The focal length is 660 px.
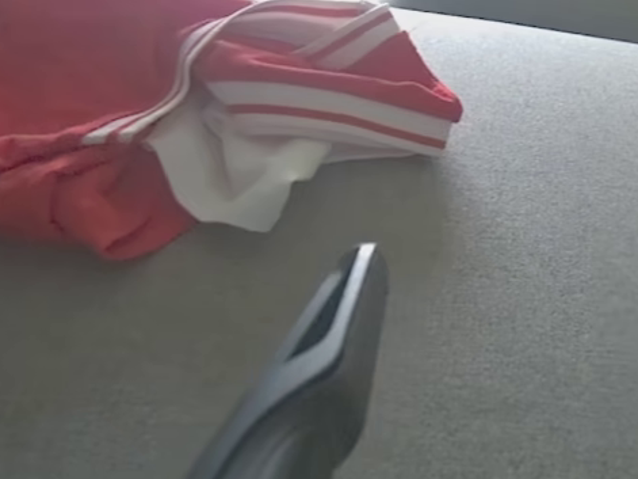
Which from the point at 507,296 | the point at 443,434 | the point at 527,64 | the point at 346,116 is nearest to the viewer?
the point at 443,434

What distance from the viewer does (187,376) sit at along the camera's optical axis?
0.723ft

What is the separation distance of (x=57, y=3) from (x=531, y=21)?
0.423m

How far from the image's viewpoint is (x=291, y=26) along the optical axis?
29.6 cm

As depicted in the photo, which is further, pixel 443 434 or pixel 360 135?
pixel 360 135

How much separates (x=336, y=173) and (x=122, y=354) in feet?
0.352

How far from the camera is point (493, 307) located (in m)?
0.230

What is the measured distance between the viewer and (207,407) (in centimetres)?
21.3

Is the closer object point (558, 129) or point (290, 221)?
point (290, 221)

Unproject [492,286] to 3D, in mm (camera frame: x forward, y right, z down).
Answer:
(237, 62, 18)

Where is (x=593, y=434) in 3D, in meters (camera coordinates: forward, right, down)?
(0.193, 0.083, 0.061)

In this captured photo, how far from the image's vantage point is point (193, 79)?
280 mm

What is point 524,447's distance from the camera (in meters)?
0.194

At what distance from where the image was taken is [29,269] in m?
0.255

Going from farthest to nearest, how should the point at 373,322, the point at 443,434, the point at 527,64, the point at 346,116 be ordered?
1. the point at 527,64
2. the point at 346,116
3. the point at 443,434
4. the point at 373,322

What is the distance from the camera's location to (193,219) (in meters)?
0.265

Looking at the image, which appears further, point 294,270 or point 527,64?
point 527,64

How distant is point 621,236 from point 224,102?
16.7cm

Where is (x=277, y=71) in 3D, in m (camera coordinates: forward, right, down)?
(0.273, -0.016, -0.066)

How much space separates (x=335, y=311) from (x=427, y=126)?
20.2 cm

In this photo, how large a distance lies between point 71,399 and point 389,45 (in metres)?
0.183

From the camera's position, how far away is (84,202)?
0.246m

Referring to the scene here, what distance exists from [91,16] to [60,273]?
11.6cm
